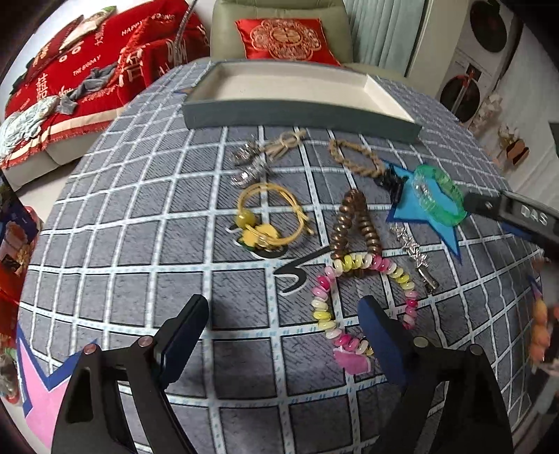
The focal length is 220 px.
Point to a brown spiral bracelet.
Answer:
[353, 223]

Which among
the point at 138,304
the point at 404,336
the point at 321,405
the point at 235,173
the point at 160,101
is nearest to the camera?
the point at 404,336

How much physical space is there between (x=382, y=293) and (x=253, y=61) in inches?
16.29

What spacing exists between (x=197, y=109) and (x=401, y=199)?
9.00 inches

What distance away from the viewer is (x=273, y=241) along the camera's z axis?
0.444 feet

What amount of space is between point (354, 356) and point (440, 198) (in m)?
0.191

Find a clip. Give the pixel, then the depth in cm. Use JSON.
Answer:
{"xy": [417, 254], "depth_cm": 14.8}

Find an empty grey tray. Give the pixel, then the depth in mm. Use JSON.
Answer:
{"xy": [300, 115], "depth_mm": 206}

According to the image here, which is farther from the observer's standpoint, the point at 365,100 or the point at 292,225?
the point at 365,100

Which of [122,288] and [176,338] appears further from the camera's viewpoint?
[122,288]

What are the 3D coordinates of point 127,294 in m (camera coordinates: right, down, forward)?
(-0.106, 0.038, 0.117)

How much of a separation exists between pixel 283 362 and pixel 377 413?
0.070 metres

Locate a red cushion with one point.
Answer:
(287,38)

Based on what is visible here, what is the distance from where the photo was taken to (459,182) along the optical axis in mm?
211

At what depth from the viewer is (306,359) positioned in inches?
4.24

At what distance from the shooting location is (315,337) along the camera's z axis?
11.5 centimetres

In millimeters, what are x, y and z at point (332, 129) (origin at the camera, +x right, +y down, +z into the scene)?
(58, -126, 222)

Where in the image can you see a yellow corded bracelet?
[269,217]

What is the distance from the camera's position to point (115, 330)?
0.335 ft

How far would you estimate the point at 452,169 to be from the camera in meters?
0.225

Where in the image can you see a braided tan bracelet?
(356,157)

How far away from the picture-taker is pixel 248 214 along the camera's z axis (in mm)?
144

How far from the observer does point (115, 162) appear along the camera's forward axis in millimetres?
184
